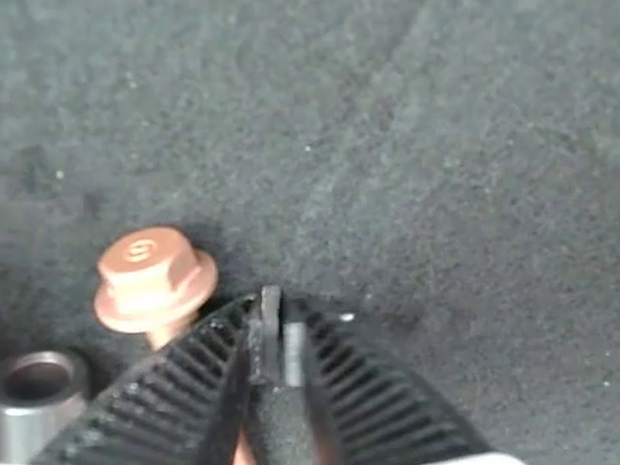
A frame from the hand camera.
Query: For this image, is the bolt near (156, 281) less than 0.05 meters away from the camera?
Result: No.
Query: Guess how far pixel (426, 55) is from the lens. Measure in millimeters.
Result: 98
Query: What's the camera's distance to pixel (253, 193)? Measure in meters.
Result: 0.11
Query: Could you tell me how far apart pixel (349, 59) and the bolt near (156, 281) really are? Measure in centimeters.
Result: 5
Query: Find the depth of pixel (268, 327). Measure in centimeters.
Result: 12
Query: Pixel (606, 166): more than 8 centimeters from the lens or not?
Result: Yes.
